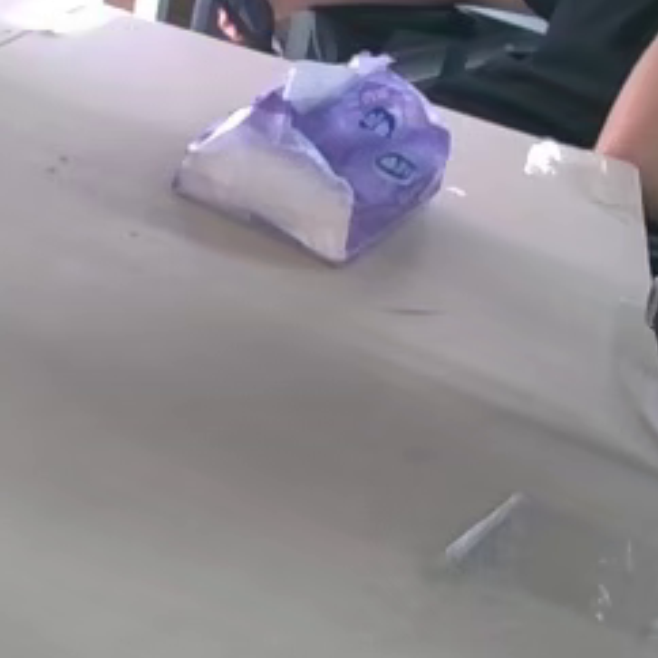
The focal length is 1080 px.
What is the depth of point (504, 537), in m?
0.314
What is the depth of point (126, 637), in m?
0.253
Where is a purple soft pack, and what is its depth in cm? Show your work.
Pixel: (338, 153)
Edge pixels: (264, 96), (373, 242)
Size in pixels = √((373 - 264)² + (242 - 96)²) = 182 px
Physical size ≈ 7.9 cm
Depth = focal length · physical size / size in pixels = 1080 · 7.9 / 182 = 46.9 cm
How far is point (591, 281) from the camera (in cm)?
48.7
